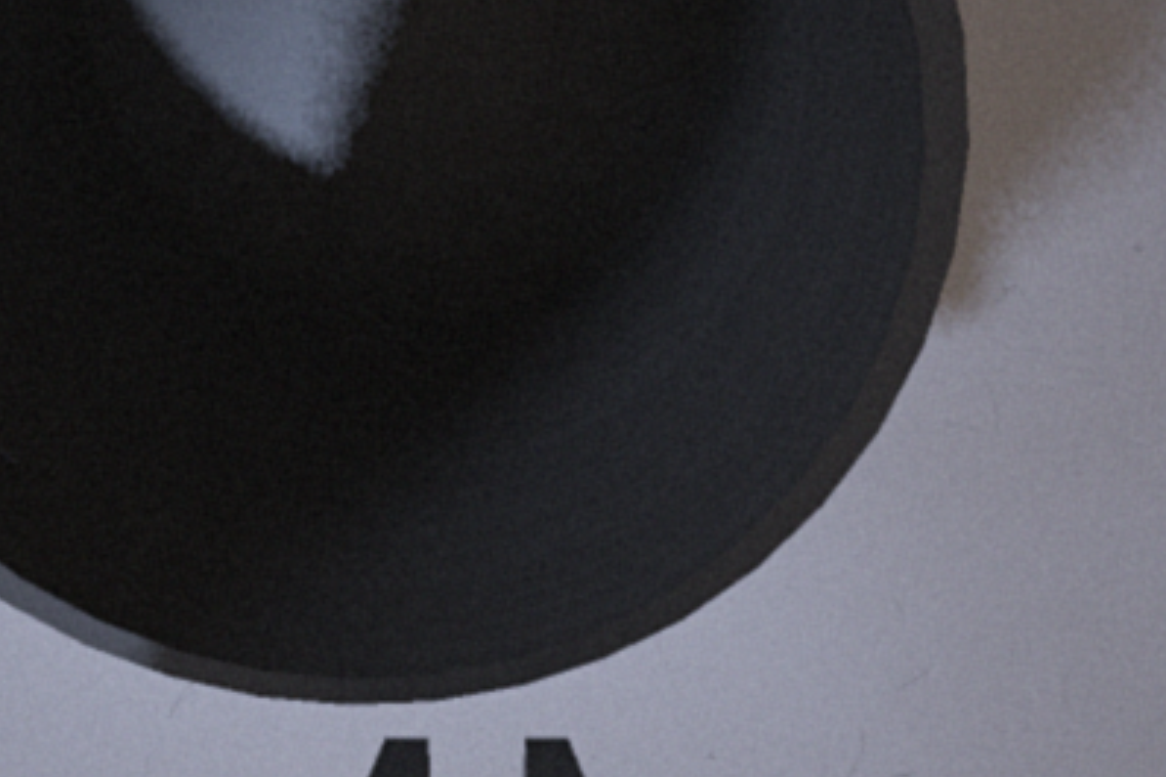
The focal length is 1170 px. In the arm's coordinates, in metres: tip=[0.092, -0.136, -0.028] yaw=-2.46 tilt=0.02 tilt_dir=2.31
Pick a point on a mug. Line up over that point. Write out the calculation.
Mug: pixel (326, 221)
Spot straight below the gripper: (479, 422)
Gap right in the image ≈ -0.021 m
Gap up in the image ≈ 0.034 m
Image right, in the arm's axes = (cos(yaw), sin(yaw)) = (cos(-2.46), sin(-2.46)) = (-0.777, -0.630)
Image up, in the arm's axes = (-sin(yaw), cos(yaw)) = (0.630, -0.777)
Move = gap right × image right + gap up × image up = -0.021 × (-0.777, -0.630) + 0.034 × (0.630, -0.777) = (0.038, -0.013) m
Target = tip + move = (0.092, -0.136) + (0.038, -0.013) = (0.130, -0.149) m
Distance to move = √(0.038² + (-0.013)²) = 0.040 m
Lined up before moving (within 0.02 m)? 0.040 ≥ 0.02, so no
